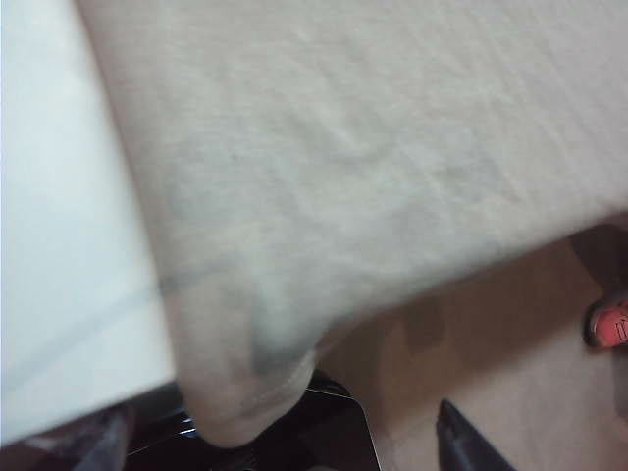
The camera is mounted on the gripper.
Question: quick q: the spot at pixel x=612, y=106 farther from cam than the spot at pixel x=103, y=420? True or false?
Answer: True.

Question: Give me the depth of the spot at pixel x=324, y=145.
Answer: 0.123 m.

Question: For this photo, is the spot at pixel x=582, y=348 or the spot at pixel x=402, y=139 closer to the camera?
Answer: The spot at pixel x=402, y=139.

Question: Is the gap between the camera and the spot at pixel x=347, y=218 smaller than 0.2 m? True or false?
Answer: True.

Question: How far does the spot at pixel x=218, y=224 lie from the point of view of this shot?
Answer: 0.104 m.

